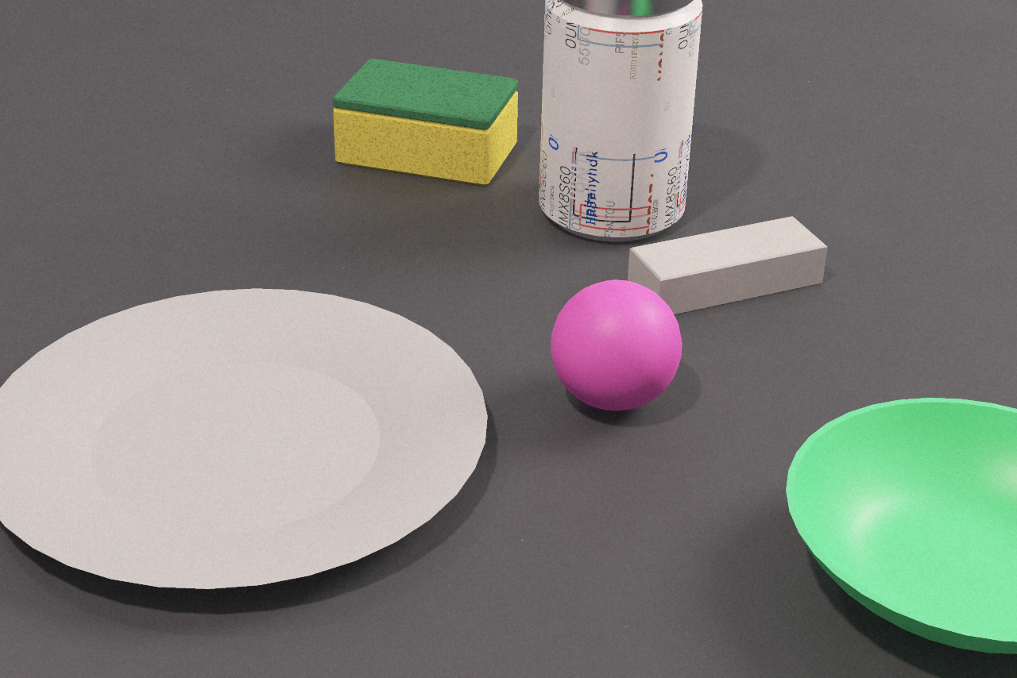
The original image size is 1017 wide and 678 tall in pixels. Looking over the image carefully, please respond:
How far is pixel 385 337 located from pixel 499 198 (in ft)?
0.548

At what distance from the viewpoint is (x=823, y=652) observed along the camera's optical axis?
1.952 feet

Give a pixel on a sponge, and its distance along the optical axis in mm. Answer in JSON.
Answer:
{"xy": [426, 121], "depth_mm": 883}

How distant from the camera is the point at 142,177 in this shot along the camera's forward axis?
0.896 meters

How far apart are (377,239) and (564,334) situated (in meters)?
0.181

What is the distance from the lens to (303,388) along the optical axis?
72.3 centimetres

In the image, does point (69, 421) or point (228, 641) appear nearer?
point (228, 641)

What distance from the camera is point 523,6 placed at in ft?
3.661

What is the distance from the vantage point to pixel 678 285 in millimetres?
778

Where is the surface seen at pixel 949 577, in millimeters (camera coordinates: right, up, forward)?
(168, -91, 625)

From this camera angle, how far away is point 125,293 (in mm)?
795

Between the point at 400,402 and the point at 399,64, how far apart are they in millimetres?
290

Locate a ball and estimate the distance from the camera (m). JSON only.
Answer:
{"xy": [616, 345], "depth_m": 0.683}

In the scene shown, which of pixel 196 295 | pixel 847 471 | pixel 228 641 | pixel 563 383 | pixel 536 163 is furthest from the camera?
pixel 536 163

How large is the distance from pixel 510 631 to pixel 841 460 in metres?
0.156

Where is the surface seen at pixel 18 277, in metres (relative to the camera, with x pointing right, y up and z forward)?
(-0.241, 0.030, 0.805)

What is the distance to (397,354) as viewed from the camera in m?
0.732

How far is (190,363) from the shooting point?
735 mm
